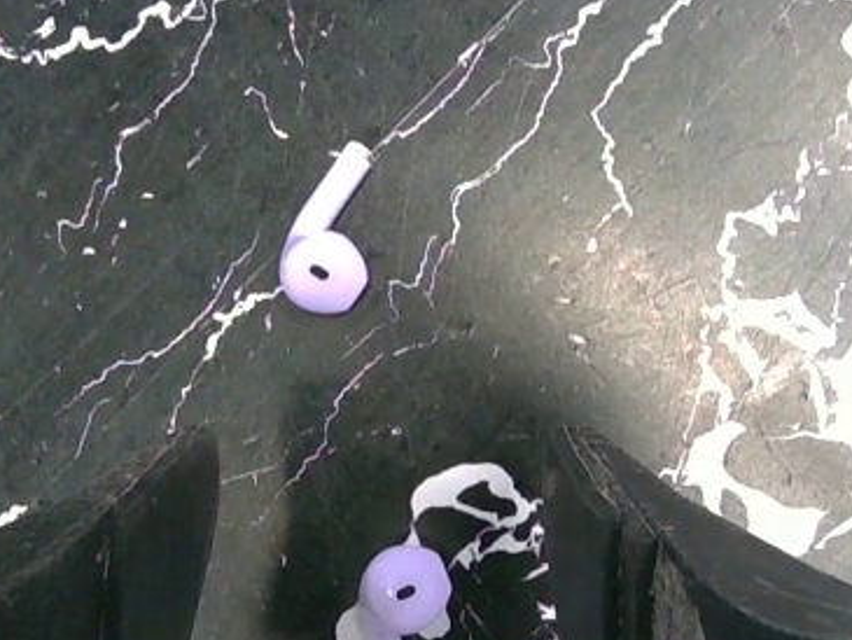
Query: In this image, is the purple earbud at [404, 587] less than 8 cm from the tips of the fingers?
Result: Yes
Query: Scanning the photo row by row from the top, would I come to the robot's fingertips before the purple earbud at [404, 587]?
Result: Yes
